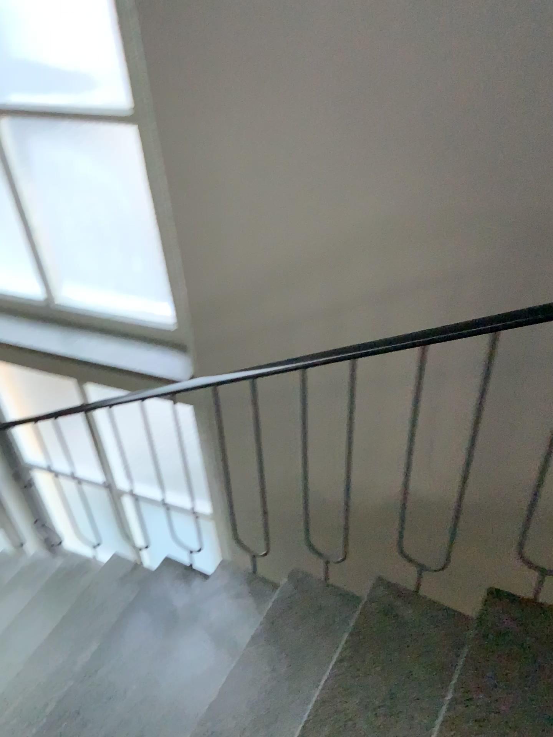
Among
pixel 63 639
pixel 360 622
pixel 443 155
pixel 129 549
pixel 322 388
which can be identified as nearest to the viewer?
pixel 443 155

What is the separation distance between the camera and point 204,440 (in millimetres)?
2559

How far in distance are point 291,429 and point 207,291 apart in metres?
0.62

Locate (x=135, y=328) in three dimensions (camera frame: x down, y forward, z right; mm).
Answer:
(-136, 2580, -587)

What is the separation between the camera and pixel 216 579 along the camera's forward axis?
234cm

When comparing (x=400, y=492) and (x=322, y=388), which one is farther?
(x=400, y=492)

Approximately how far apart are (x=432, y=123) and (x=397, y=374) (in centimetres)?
78

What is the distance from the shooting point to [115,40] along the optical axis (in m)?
1.85

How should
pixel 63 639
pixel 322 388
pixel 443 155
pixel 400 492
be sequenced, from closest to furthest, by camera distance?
pixel 443 155 < pixel 322 388 < pixel 400 492 < pixel 63 639

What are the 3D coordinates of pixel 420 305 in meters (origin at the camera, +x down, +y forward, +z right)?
(-0.16, 1.75, 0.41)

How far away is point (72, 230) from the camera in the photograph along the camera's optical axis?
2.42m

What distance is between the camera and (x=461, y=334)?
1.27 m

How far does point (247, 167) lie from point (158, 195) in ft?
1.31

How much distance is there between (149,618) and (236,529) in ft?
1.73

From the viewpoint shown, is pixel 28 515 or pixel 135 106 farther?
pixel 28 515

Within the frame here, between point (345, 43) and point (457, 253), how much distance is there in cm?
59

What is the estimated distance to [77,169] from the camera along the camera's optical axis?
2223mm

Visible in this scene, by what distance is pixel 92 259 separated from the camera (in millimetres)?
2475

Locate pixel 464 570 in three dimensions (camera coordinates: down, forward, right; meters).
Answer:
(0.81, 2.37, 0.73)

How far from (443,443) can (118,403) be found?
1.18 m

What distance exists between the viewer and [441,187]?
152 centimetres

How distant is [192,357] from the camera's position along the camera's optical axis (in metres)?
2.25

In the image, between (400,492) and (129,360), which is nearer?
(400,492)
